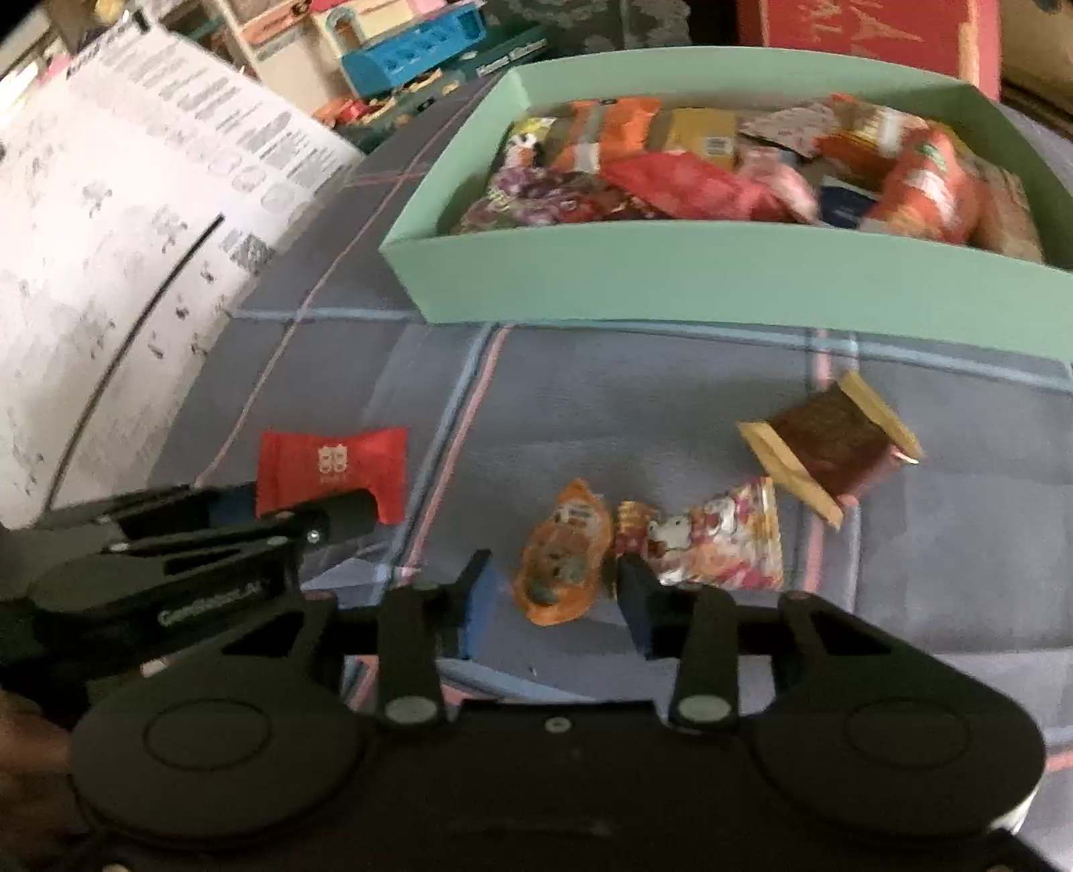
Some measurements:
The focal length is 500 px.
[request] Which way in the image should the brown bar be dragged so it ends up nearer the red snack packet at (332, 469), right or left?
[reply] left
[request] Which direction word would mislead someone about where the brown bar is relative to the red snack packet at (332, 469), left or right?
[reply] left
[request] If the image were mirrored left to right before planning, on which side, left or right, would the mint-green box at (703, 282) appear?
[reply] left
